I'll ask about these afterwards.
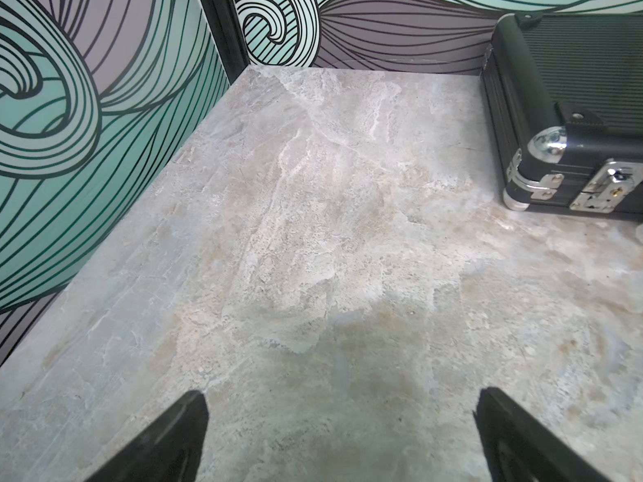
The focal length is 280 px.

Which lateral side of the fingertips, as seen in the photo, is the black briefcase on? Right
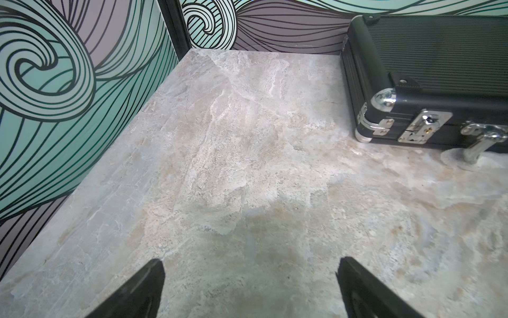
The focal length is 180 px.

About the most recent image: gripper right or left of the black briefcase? Left
